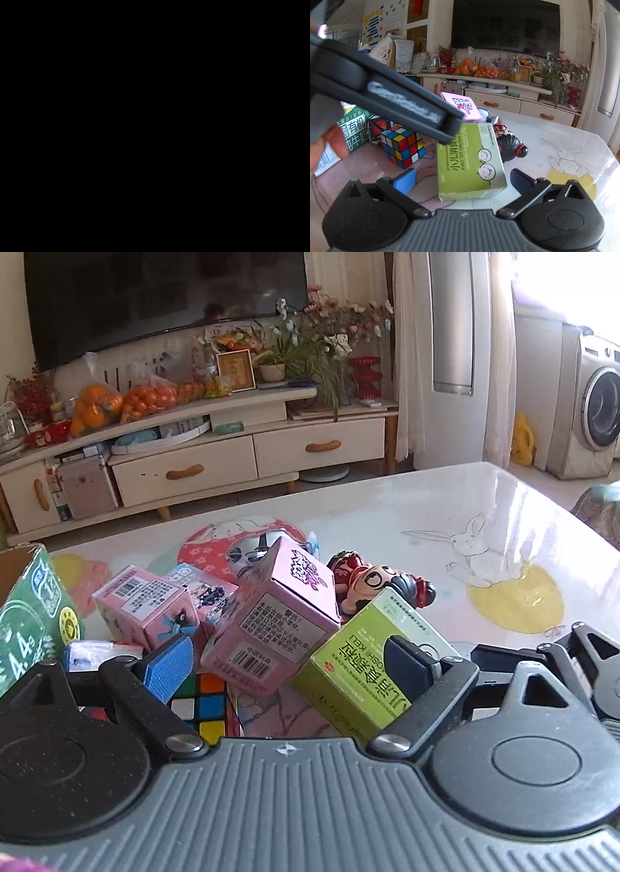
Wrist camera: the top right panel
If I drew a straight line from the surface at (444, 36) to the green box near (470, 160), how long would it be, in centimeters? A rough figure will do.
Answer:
170 centimeters
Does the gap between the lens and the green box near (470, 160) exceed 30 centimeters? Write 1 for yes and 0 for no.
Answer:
0
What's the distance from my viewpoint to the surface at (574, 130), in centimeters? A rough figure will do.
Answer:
34 centimeters
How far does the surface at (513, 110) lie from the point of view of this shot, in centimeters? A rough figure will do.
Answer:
117 centimeters
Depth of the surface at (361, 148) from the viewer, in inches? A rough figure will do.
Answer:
9 inches
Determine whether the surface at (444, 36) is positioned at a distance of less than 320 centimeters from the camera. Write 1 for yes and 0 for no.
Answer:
1
